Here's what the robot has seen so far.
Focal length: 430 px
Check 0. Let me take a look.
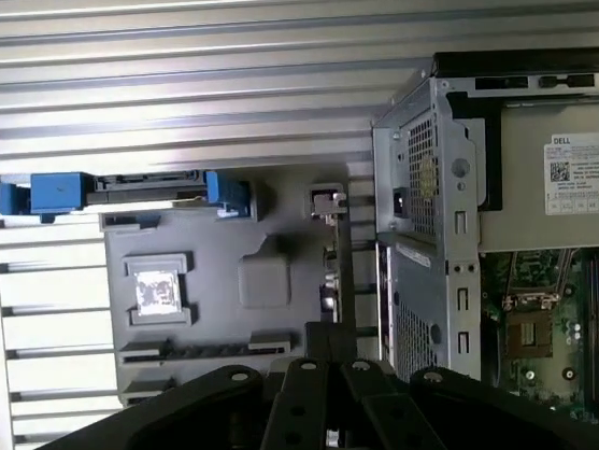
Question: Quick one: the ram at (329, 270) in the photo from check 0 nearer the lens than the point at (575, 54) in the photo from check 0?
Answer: No

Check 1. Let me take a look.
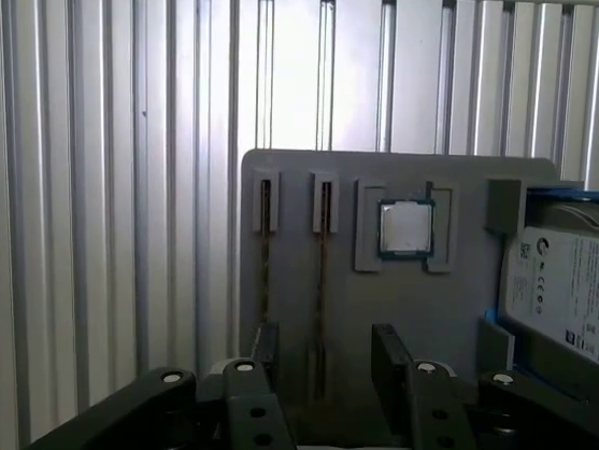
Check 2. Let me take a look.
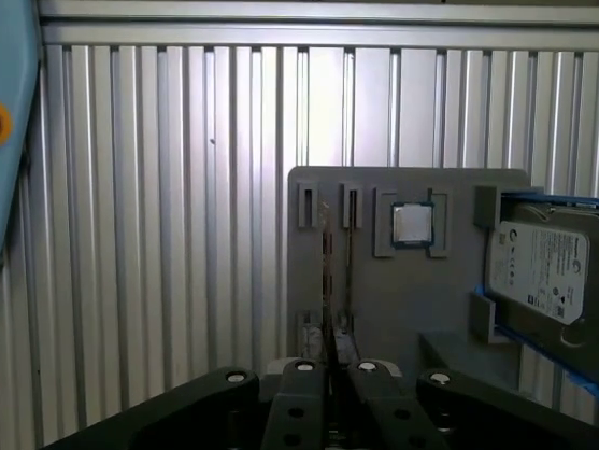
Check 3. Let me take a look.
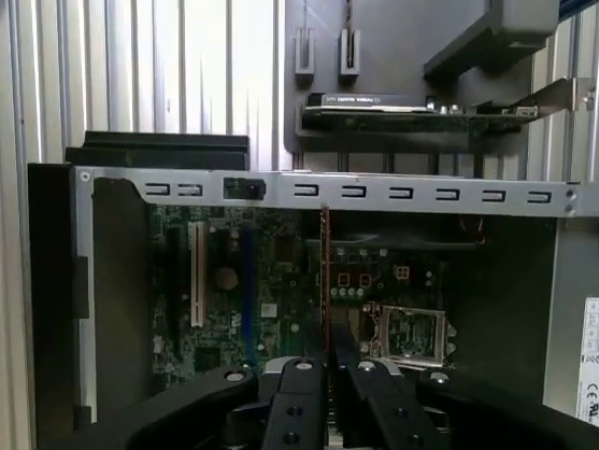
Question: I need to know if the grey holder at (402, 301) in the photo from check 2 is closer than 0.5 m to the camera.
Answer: Yes

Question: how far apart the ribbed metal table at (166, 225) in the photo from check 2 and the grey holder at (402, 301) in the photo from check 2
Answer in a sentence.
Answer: A string stretched from the ribbed metal table at (166, 225) in the photo from check 2 to the grey holder at (402, 301) in the photo from check 2 would measure 0.215 m.

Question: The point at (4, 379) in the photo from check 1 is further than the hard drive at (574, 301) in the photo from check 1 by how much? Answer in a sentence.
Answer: Seen from the camera, the point at (4, 379) in the photo from check 1 lies further off than the hard drive at (574, 301) in the photo from check 1 by about 0.070 m.

